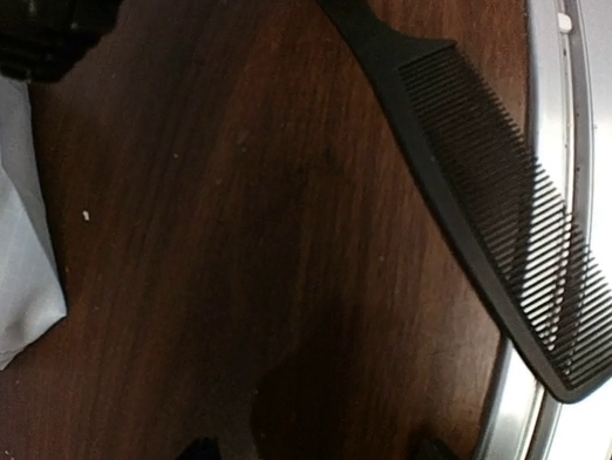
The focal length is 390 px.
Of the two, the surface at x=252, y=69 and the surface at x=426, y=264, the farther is the surface at x=252, y=69.
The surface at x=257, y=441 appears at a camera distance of 107 mm.
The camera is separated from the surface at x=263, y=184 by 124 mm.
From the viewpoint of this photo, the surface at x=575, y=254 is 92 mm away.
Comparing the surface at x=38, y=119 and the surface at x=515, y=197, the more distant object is the surface at x=38, y=119.
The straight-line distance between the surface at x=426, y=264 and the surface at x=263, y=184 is 55 mm.
